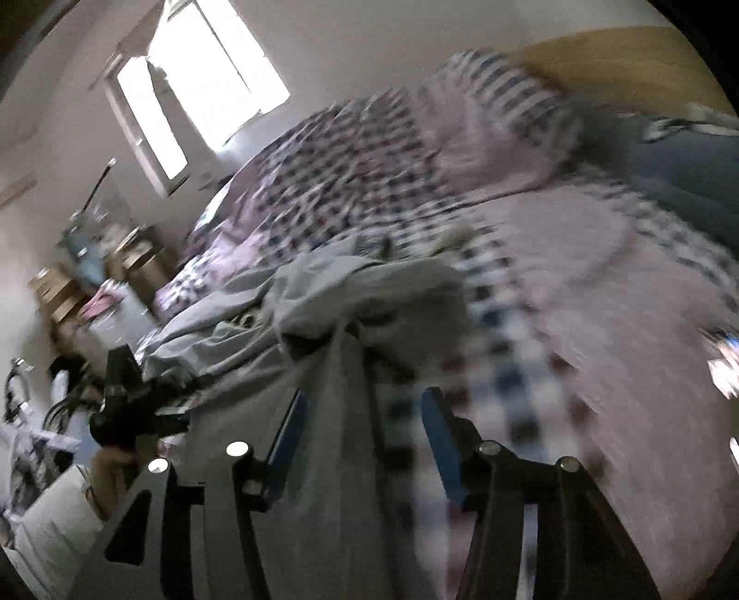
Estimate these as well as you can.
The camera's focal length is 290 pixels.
(1) Range to point x=284, y=219? Use a full sentence.
Solution: Looking through the camera, point x=284, y=219 is about 75.9 centimetres away.
(2) Range to point x=463, y=401? Use a full sentence.
Solution: Looking through the camera, point x=463, y=401 is about 23.4 centimetres away.
(3) Range to point x=567, y=330? Use a full sentence.
Solution: Looking through the camera, point x=567, y=330 is about 22.9 centimetres away.
(4) Range to point x=275, y=213? Use a full sentence.
Solution: Looking through the camera, point x=275, y=213 is about 79.9 centimetres away.
(5) Range to point x=400, y=541? Use a full sentence.
Solution: Looking through the camera, point x=400, y=541 is about 16.1 centimetres away.
